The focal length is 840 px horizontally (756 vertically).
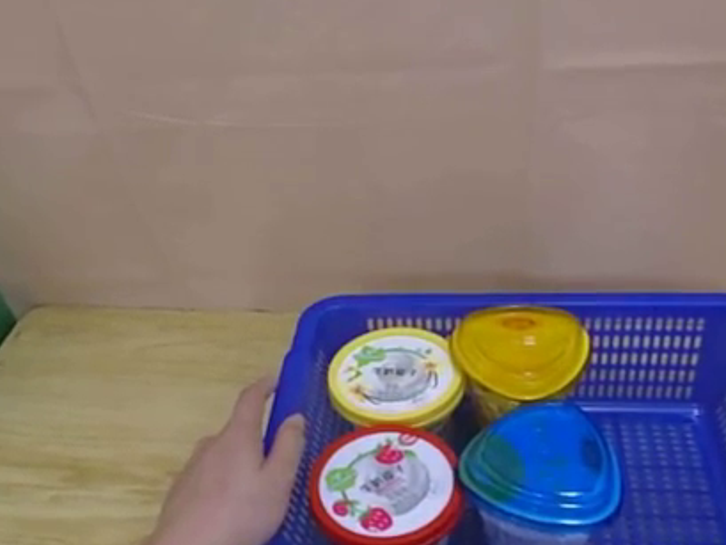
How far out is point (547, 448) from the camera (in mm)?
498

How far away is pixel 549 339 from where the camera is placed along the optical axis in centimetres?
57.3

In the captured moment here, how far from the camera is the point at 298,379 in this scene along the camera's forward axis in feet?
1.929

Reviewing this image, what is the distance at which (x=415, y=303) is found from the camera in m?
0.652

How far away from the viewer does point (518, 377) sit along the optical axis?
0.556 metres

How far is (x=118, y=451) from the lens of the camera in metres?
0.676

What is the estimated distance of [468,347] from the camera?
583mm

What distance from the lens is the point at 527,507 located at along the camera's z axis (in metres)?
0.484

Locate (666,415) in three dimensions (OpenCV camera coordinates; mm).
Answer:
(236, 124, 649)

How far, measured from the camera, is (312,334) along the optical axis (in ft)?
2.024
